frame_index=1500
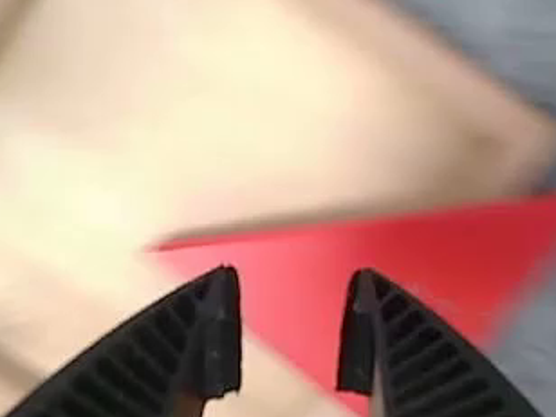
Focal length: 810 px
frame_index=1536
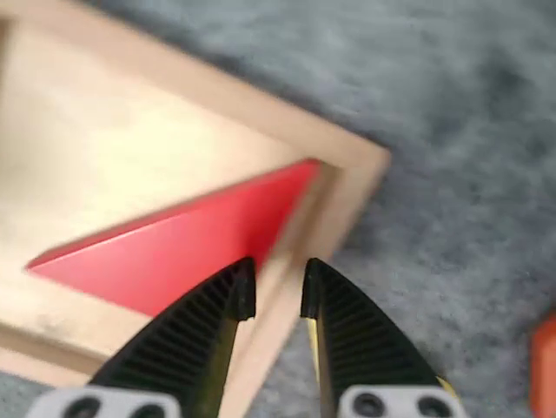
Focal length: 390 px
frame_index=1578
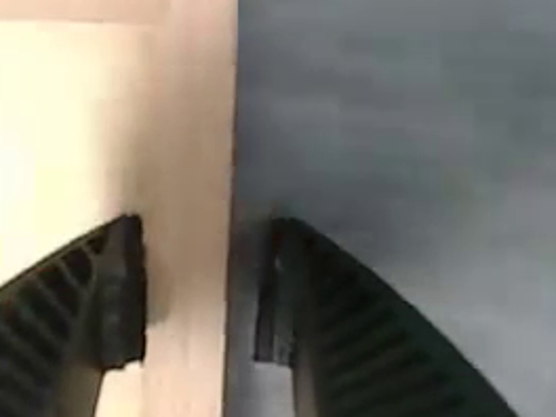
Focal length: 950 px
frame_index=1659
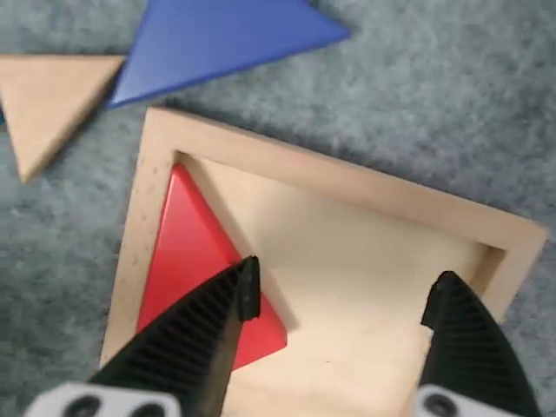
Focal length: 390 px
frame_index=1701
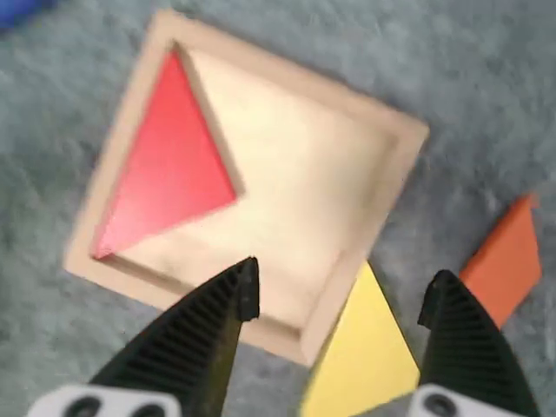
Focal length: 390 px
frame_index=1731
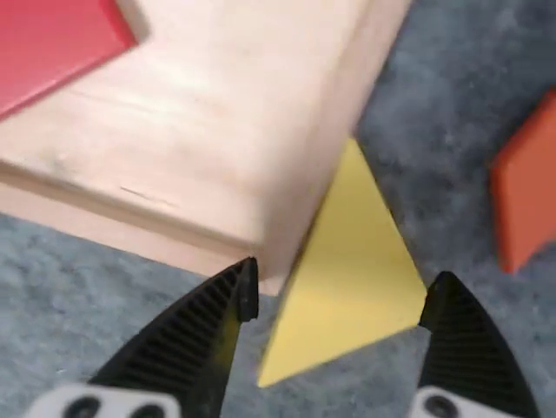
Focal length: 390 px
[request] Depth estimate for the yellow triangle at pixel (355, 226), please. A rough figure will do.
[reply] 5 inches
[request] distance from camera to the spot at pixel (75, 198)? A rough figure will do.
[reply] 5 inches
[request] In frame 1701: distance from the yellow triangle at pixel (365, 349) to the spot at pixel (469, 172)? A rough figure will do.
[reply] 4 inches
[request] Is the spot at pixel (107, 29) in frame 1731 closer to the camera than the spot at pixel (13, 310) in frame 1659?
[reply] yes
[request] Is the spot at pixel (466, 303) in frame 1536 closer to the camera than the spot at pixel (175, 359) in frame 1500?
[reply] no
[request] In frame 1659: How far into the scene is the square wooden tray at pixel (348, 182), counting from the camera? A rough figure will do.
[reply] 5 inches
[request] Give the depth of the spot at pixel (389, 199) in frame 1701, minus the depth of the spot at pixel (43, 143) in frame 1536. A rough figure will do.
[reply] 2 inches
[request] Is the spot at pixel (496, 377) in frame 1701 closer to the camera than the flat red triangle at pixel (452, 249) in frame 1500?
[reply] yes
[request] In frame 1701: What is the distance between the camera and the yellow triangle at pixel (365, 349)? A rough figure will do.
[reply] 7 inches
